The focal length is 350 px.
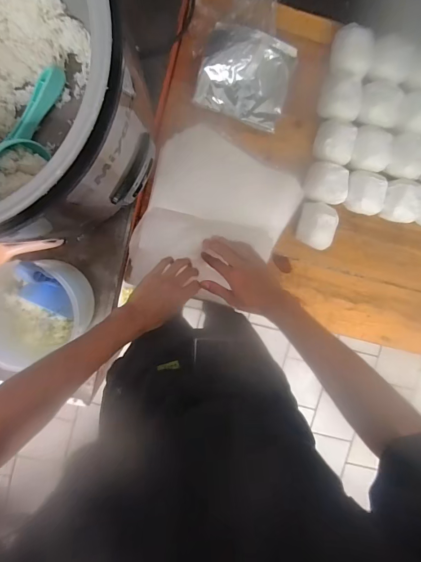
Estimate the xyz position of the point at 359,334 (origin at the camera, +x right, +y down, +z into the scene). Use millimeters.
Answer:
(309, 111, 738)

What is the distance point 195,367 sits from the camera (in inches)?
18.69

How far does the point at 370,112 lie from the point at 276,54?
0.206m

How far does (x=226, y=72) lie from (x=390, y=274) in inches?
20.21

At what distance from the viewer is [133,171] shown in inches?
19.33

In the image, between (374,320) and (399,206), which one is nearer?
(399,206)

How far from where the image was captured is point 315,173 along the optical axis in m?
0.646

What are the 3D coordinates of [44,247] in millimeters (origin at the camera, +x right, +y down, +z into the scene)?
(-298, -61, 615)

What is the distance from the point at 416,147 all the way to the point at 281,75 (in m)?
0.287

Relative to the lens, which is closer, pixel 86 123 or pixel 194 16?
pixel 86 123

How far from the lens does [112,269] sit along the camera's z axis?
25.17 inches

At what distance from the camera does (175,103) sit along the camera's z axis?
64.0 centimetres

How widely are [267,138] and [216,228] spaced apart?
0.202 meters

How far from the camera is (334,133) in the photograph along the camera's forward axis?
64.1 centimetres

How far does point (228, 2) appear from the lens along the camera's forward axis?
58.7 cm

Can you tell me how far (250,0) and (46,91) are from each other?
38.8 centimetres

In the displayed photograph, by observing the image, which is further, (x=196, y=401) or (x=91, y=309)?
(x=91, y=309)

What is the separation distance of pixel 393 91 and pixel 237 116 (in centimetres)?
29.2

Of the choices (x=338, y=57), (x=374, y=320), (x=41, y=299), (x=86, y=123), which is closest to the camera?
(x=86, y=123)

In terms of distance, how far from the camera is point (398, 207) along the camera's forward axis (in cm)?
66.2

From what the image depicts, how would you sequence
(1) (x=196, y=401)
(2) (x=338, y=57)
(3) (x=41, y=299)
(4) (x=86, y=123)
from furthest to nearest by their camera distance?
1. (2) (x=338, y=57)
2. (3) (x=41, y=299)
3. (1) (x=196, y=401)
4. (4) (x=86, y=123)

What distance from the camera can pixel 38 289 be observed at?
56.3 cm

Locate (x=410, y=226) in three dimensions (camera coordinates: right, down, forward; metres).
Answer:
(0.395, -0.109, 0.693)
